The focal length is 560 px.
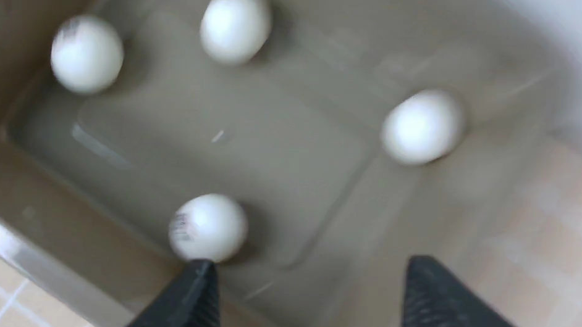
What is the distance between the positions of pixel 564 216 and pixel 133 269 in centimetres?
27.5

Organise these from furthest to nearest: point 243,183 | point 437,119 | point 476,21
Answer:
point 243,183, point 437,119, point 476,21

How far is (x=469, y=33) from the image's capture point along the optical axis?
0.946 feet

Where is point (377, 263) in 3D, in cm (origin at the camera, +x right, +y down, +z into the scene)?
(5.2, 6.0, 33.7)

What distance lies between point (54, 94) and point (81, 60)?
0.151 feet

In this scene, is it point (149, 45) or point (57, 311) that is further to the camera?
point (149, 45)

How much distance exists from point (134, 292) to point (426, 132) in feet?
0.614

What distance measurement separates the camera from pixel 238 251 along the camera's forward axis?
1.173ft

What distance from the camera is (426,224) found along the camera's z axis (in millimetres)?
304

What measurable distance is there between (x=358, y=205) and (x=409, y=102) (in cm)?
7.4

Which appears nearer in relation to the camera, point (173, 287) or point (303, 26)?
point (173, 287)

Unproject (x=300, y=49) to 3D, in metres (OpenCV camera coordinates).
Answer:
(0.006, -0.078, 0.378)

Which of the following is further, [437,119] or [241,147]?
[241,147]

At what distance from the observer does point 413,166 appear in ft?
1.199

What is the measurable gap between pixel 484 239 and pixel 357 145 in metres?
0.117

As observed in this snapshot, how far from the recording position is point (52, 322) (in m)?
0.351

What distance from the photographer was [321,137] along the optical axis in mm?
370

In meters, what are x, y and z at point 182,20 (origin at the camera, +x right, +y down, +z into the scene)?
(-0.074, -0.097, 0.379)

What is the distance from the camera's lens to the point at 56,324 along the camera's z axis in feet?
1.152

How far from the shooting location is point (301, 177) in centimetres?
36.5

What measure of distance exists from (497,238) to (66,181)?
0.925ft

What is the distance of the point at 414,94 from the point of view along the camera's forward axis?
35.9 centimetres

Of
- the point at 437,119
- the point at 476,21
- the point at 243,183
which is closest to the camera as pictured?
the point at 476,21
